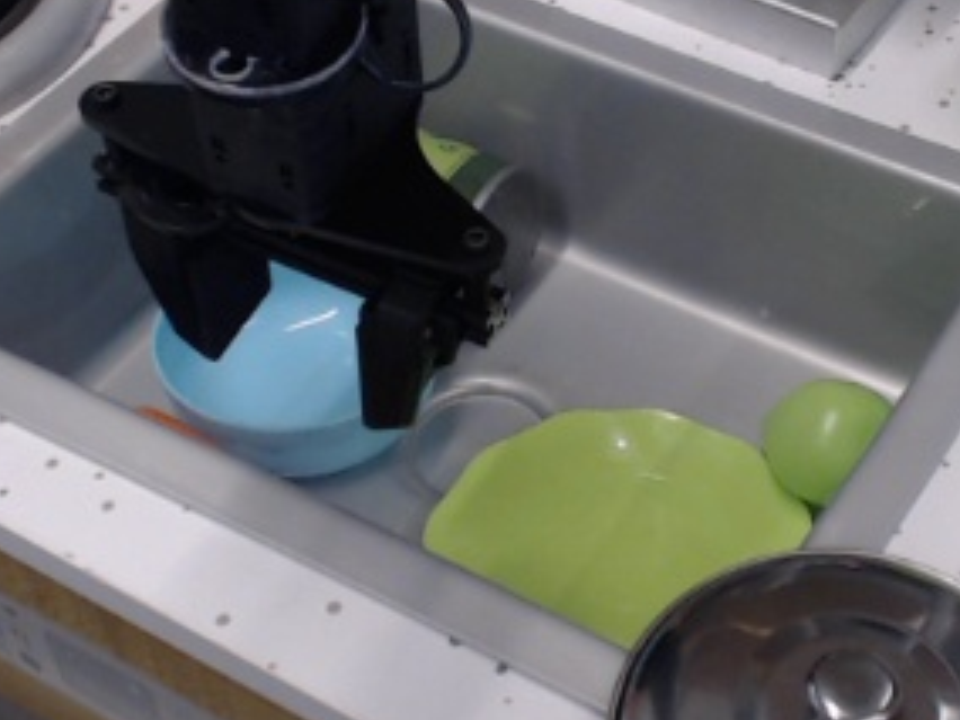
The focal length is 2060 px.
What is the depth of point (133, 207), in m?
0.45
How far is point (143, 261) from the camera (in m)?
0.47
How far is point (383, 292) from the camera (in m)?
0.44
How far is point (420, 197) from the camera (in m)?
0.44
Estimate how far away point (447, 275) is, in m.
0.45
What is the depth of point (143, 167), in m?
0.45
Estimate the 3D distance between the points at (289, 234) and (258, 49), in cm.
6.7
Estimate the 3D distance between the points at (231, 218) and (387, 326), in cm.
4.6
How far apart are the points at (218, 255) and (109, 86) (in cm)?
4.7
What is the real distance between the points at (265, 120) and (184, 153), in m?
0.04
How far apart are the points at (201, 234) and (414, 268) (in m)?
0.06
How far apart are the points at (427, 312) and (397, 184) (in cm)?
2.8
